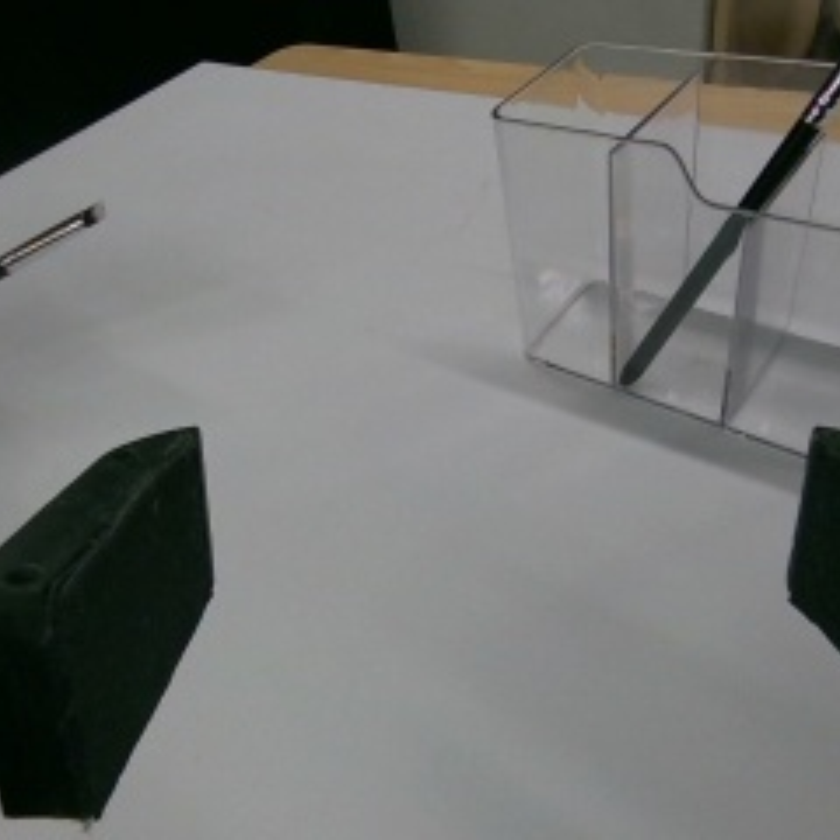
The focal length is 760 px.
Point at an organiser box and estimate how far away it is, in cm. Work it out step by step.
Position in the image: (642, 131)
Edge pixels: (723, 426), (754, 56)
Apparent span = √((754 - 723)² + (426 - 56)²) = 371 px
True span ≈ 11.7 cm
Depth = focal length · true span / apparent span = 760 · 11.7 / 371 = 24.0 cm
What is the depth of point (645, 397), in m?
0.28
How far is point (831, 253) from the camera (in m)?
0.19
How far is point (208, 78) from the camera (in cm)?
61.6
